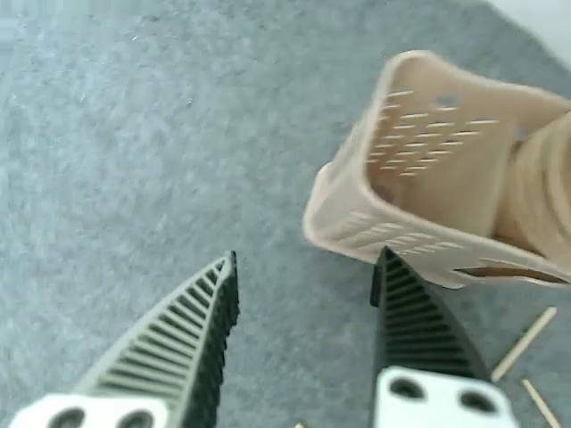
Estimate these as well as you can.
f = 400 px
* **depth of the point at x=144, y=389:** 79 millimeters
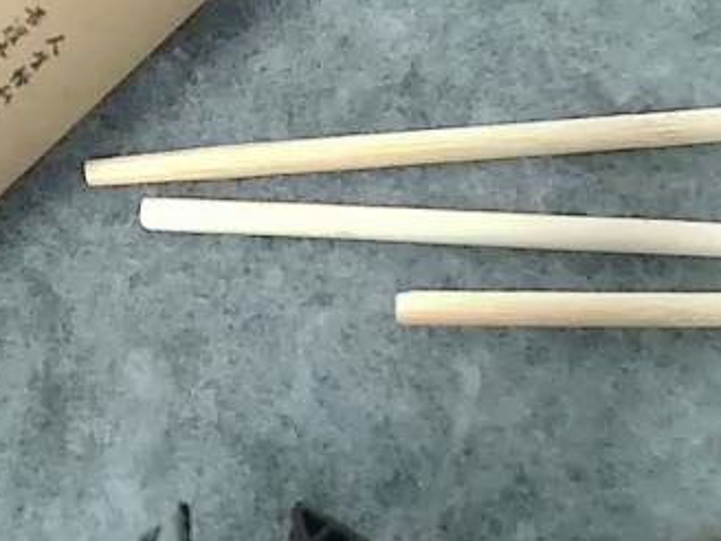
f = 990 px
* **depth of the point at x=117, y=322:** 166 millimeters
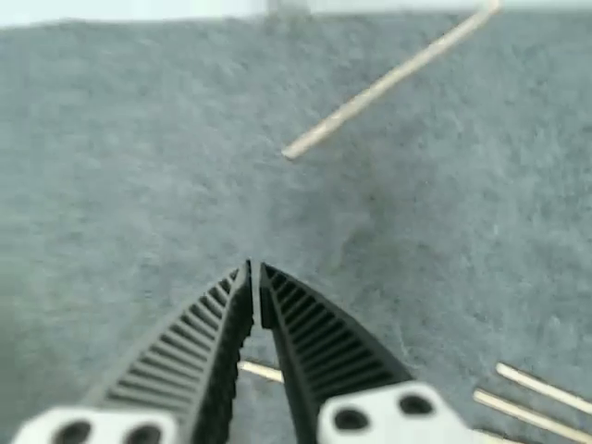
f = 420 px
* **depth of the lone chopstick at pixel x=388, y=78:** 300 millimeters
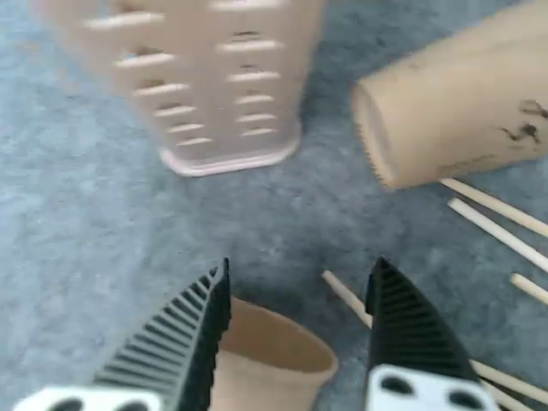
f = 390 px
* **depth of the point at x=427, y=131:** 149 millimeters
